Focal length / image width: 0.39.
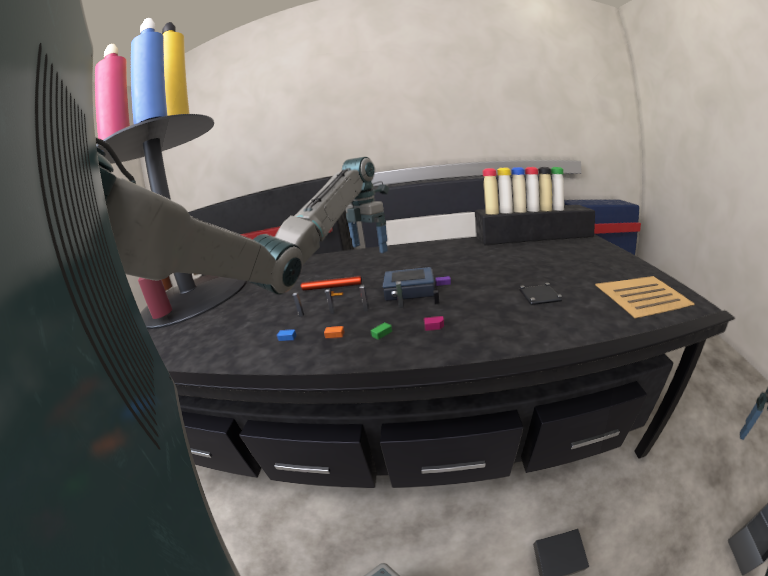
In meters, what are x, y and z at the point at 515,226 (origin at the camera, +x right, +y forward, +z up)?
(0.689, 1.457, 0.322)

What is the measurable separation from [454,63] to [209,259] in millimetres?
2617

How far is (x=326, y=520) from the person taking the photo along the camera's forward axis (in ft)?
3.303

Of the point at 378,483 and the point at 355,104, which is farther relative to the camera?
the point at 355,104

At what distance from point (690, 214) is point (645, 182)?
705 millimetres

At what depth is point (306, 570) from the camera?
780 millimetres

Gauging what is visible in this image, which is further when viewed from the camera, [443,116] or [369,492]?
[443,116]

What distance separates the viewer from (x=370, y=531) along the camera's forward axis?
3.108 ft

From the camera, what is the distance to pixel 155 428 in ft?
0.283

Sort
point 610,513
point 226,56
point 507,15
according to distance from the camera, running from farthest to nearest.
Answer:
point 226,56
point 507,15
point 610,513

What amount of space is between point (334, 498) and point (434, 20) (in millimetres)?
3375

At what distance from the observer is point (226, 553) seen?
7.2cm

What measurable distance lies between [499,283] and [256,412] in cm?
100.7

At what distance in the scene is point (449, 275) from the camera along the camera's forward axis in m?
1.210

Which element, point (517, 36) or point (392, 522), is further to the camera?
point (517, 36)

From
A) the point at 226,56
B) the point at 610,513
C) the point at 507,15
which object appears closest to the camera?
the point at 610,513

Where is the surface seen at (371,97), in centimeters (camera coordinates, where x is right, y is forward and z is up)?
(-10.5, 218.2, 159.6)

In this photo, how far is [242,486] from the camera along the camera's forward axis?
116.9cm

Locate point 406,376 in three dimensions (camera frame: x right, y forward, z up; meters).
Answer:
(0.052, 0.676, -0.205)

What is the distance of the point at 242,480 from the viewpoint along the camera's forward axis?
1.204 metres

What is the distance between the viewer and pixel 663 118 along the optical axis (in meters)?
1.596

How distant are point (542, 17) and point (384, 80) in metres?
1.674

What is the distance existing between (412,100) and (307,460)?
2.552m
